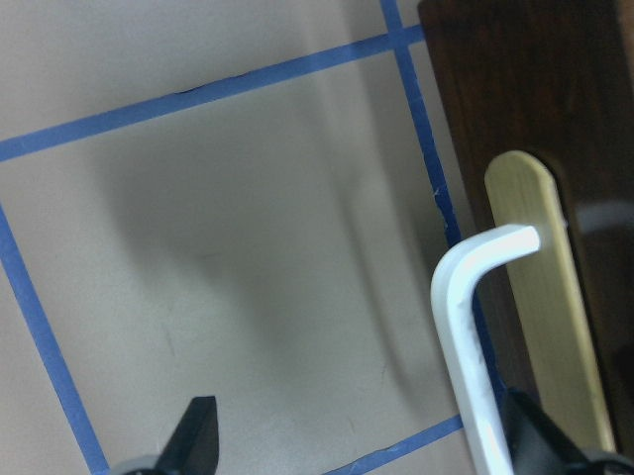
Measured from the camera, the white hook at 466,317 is 6.9 in away.
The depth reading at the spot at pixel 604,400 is 6.6 in.
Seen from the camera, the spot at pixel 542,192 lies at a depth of 6.4 in.
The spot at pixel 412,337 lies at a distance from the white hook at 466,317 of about 5.1 in.
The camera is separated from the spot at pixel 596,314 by 6.3 in.
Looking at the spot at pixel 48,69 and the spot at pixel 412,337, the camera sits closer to the spot at pixel 48,69.
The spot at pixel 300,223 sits 10.9 in from the camera.
